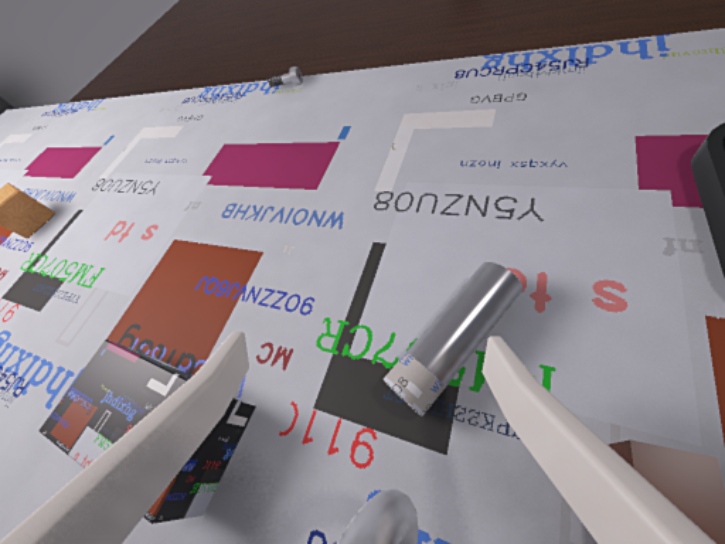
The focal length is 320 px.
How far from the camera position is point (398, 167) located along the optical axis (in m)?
0.22

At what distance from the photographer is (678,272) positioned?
0.14 meters

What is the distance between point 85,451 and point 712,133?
31.9 centimetres

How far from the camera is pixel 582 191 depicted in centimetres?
17.2

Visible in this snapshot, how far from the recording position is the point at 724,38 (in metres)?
0.20

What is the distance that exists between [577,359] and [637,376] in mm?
20

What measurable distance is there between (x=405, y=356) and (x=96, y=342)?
0.21 meters

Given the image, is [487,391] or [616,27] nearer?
[487,391]

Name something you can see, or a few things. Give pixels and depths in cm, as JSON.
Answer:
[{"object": "battery", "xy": [453, 336], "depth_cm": 13.1}, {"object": "box", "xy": [122, 404], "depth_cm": 14.8}, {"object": "block", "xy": [21, 211], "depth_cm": 29.9}, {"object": "bolt", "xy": [288, 78], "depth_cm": 31.1}]

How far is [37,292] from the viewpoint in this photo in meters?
0.26

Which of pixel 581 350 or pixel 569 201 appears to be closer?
pixel 581 350

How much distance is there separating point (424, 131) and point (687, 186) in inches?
5.82

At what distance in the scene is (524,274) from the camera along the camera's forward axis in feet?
0.52

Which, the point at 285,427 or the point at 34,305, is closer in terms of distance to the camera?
the point at 285,427

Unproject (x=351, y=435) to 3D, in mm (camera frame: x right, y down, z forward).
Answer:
(-5, 71, 142)

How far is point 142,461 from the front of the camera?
6.5cm

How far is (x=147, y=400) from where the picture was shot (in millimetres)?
145

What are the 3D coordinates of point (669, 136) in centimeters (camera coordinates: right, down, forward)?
(16.4, -7.3, 17.4)
